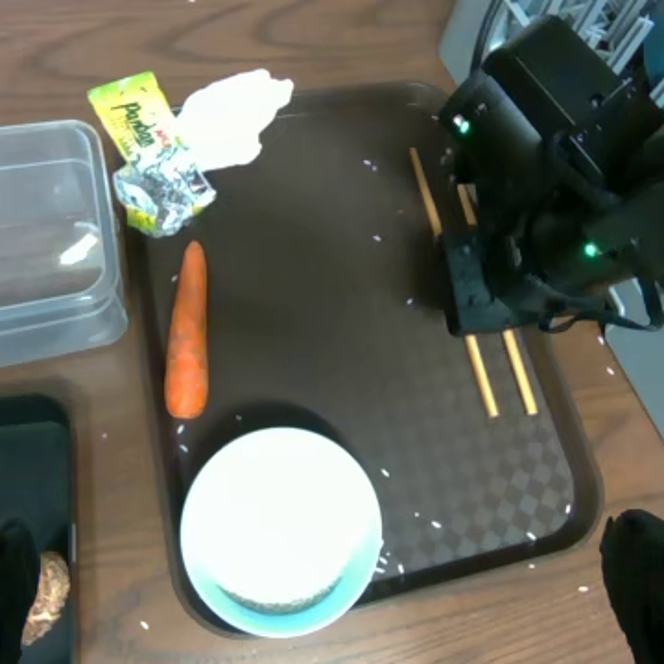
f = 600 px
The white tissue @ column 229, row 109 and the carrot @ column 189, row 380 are 23.3 cm apart.
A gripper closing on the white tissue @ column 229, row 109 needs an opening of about 6.7 cm.
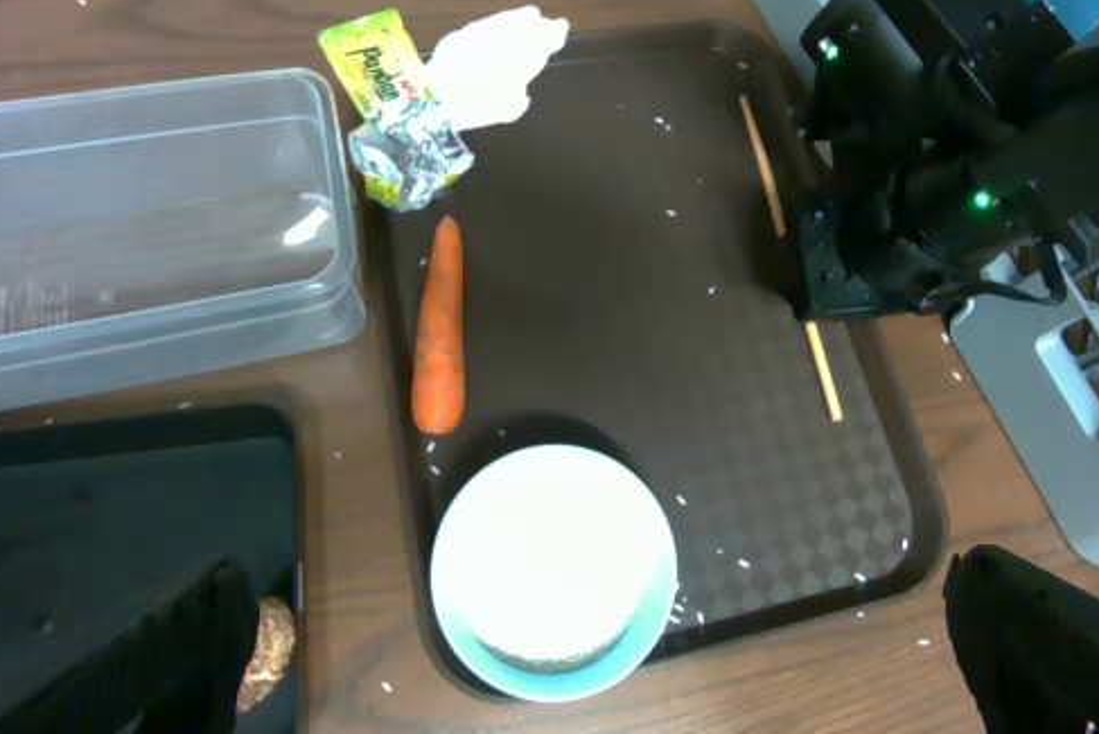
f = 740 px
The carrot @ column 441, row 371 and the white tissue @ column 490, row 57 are 22.2 cm apart.
